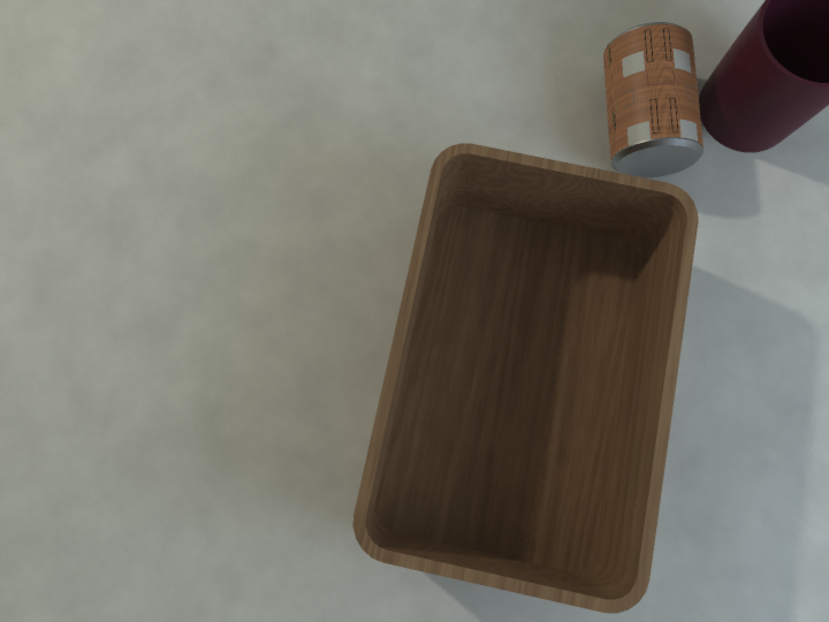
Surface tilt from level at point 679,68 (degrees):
19
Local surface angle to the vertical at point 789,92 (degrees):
0
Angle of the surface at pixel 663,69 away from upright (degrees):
87
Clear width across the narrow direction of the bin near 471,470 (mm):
176
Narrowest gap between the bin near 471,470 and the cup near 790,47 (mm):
122
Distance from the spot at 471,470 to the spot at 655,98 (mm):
334
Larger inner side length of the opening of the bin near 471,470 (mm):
278
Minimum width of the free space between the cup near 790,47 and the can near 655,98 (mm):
18
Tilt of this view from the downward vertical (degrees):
12
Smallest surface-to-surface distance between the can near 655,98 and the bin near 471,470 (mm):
47
